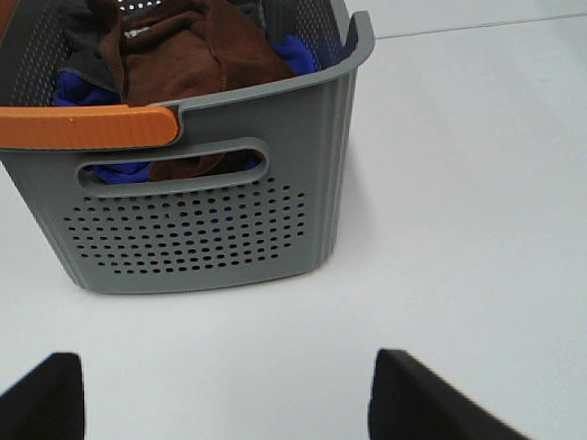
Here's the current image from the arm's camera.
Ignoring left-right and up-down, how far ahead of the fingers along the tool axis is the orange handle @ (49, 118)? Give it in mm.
223
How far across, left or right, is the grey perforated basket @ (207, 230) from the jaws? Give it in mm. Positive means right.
-10
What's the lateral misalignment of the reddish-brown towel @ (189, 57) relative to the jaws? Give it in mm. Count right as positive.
-26
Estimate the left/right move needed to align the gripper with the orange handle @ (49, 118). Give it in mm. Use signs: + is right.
-97
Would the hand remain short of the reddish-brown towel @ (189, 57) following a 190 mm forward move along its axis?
yes
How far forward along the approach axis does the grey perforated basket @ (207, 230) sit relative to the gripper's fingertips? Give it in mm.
274
